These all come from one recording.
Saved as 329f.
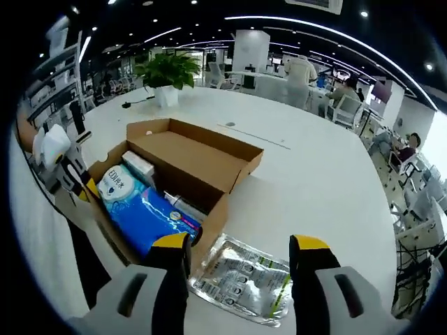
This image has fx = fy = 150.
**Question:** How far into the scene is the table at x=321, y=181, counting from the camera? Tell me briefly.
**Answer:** Approximately 37.2 cm.

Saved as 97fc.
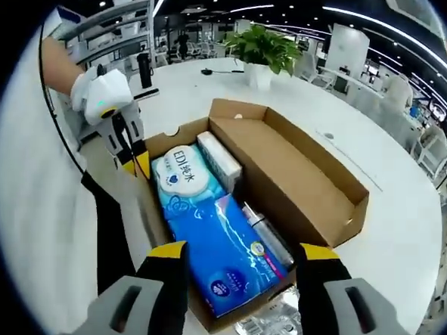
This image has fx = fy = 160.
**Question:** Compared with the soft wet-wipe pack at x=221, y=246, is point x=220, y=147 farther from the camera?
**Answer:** yep

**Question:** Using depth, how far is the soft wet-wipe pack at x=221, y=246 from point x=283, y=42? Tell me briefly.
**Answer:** Straight line: 77.7 cm.

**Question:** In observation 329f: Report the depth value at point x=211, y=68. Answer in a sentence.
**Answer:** It's about 227.9 cm away.

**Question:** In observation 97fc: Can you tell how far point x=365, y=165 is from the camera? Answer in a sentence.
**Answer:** That's 34.6 cm.

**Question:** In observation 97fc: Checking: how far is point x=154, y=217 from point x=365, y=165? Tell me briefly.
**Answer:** Looks like 56.9 cm.

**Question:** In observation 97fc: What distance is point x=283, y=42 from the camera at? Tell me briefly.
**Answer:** Close to 50.9 cm.

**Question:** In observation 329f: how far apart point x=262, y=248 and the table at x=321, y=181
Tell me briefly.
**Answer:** 26.7 cm

